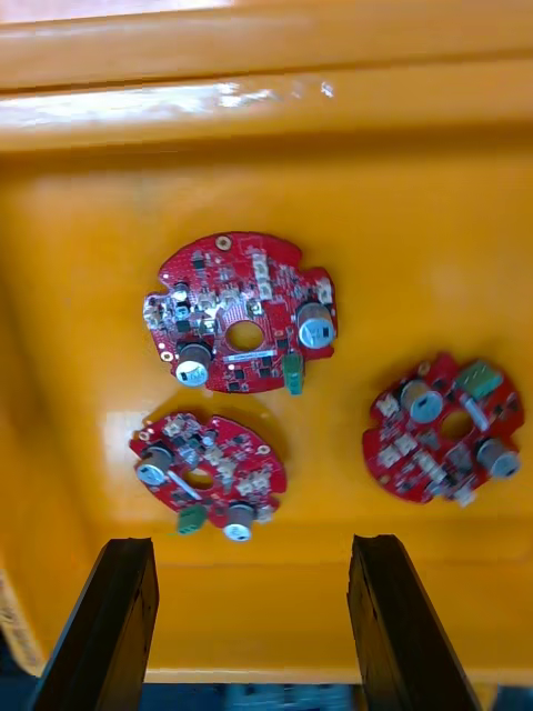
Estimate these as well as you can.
Looking through the camera, point column 426, row 547 is about 29 cm away.
Looking through the camera, point column 500, row 548 is about 29 cm away.
Looking through the camera, the yellow bin at column 267, row 168 is about 19 cm away.
